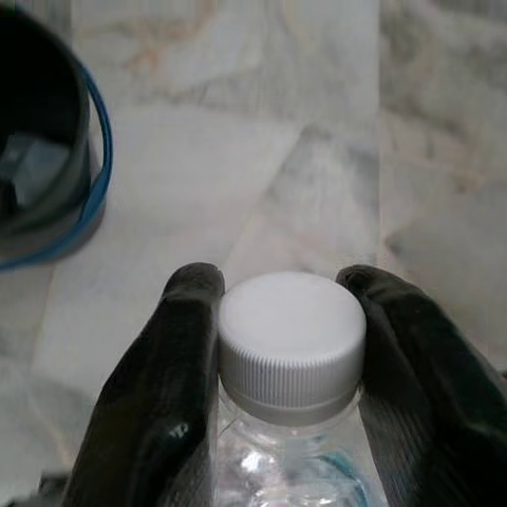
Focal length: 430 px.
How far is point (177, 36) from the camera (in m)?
0.82
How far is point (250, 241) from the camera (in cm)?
75.0
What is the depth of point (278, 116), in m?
0.80
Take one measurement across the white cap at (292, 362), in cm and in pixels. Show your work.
Actual span ≈ 3.1 cm
Opposite edges: (292, 273), (292, 425)
Span in the image = 425 − 273 = 152 px
